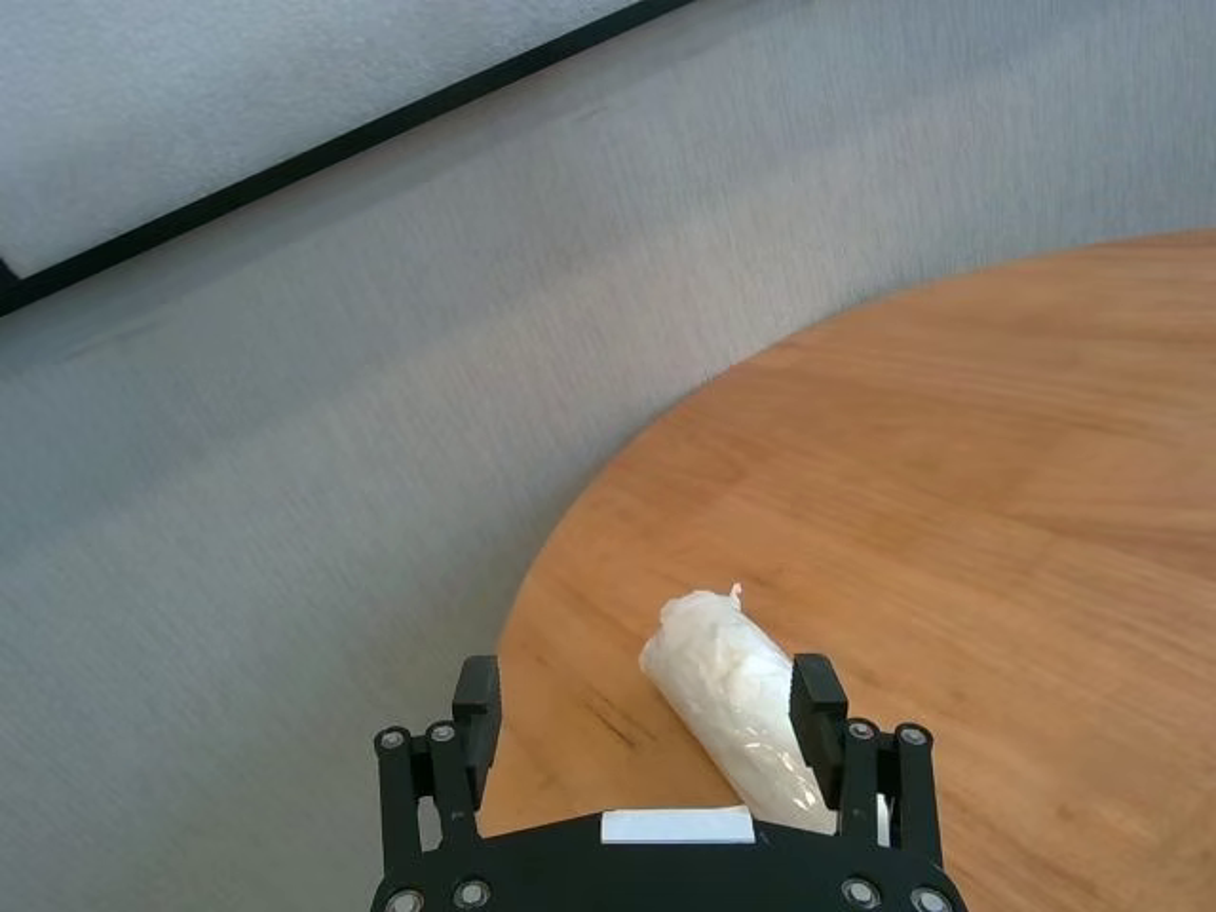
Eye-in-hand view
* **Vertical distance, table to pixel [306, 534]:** 4 centimeters.
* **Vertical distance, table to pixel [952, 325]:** 0 centimeters.
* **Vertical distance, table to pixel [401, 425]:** 8 centimeters.
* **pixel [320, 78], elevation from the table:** 28 centimeters.
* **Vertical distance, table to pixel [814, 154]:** 12 centimeters.
